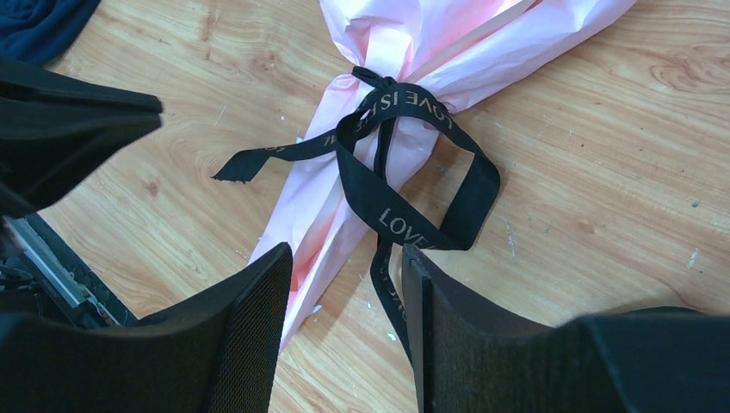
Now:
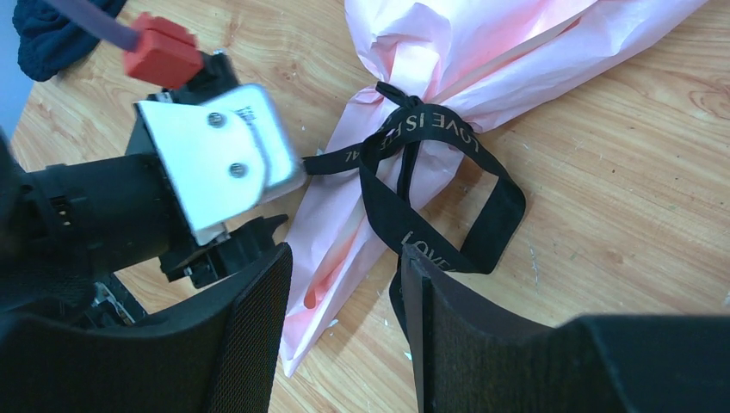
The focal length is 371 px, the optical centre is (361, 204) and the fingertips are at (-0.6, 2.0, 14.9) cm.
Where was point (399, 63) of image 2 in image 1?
[374, 46]
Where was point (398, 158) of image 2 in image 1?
[374, 137]
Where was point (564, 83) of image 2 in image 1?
[532, 61]
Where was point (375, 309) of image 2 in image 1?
[358, 292]
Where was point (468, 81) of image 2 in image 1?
[440, 60]
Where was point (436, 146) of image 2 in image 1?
[411, 125]
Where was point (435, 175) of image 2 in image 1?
[411, 154]
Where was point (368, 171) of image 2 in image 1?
[346, 151]
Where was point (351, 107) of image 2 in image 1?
[329, 93]
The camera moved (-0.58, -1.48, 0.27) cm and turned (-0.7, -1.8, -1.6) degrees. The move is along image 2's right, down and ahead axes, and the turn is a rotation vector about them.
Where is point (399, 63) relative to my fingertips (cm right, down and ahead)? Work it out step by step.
Match in image 1: (374, 46)
Lens distortion: small
Corrected for the turn = (374, 46) rotated by (0.7, 1.8, 1.6) degrees = (390, 41)
Disparity in y = 41 - 63 = -22 px
Pixels from centre = 41 - 204 = -163 px
Depth = (focal length * move down - pixels from centre * move ahead) / disparity = (371 * (-1.48) - (-163) * 0.27) / (-22) = (-549.08 - (-44.01)) / (-22) = -505.07 / (-22) = 23.0 cm
Right of the camera = (x - centre x) * depth / focal length = (399 - 361) * 23.0 / 371 = 2.4 cm
Down from the camera = (y - centre y) * depth / focal length = (63 - 204) * 23.0 / 371 = -8.7 cm
From the fingertips = (right, down, depth) - fingertips = (2.4, -8.7, 23.0) - (-0.6, 2.0, 14.9) = (3.0, -10.7, 8.1) cm
Would the fingertips close on that exact spot? no
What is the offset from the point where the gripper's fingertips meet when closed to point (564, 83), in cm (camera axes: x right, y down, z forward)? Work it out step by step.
Match in image 1: (532, 61)
Lens distortion: small
Corrected for the turn = (532, 61) rotated by (0.7, 1.8, 1.6) degrees = (551, 59)
Disparity in y = 59 - 83 = -24 px
Pixels from centre = 59 - 204 = -145 px
Depth = (focal length * move down - pixels from centre * move ahead) / disparity = (371 * (-1.48) - (-145) * 0.27) / (-24) = (-549.08 - (-39.15)) / (-24) = -509.93 / (-24) = 21.2 cm
Right of the camera = (x - centre x) * depth / focal length = (564 - 361) * 21.2 / 371 = 11.6 cm
Down from the camera = (y - centre y) * depth / focal length = (83 - 204) * 21.2 / 371 = -6.9 cm
From the fingertips = (right, down, depth) - fingertips = (11.6, -6.9, 21.2) - (-0.6, 2.0, 14.9) = (12.2, -8.9, 6.3) cm
Would the fingertips close on that exact spot? no
